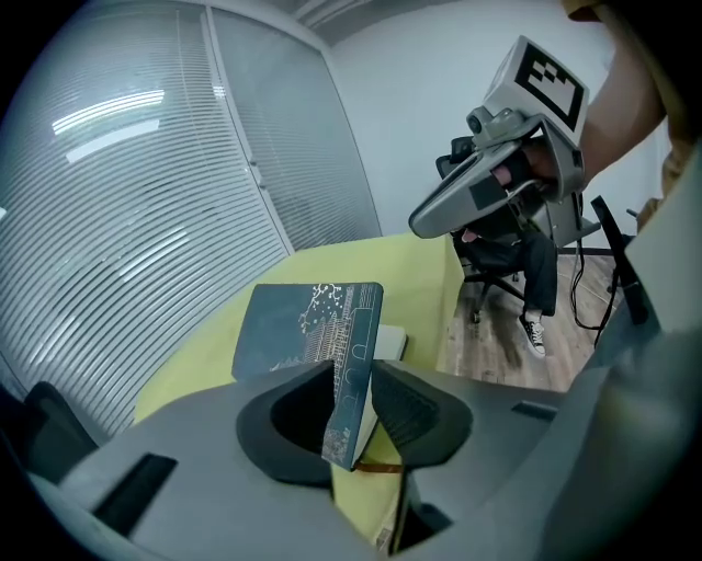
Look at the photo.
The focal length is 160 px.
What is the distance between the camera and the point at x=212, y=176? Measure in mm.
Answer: 405 mm.
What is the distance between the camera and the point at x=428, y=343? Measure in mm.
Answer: 167 mm.
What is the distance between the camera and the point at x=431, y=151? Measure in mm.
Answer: 1088 mm.
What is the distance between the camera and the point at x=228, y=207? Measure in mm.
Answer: 470 mm.
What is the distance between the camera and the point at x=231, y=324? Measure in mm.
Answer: 339 mm.
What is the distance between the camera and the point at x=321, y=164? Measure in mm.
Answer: 891 mm.
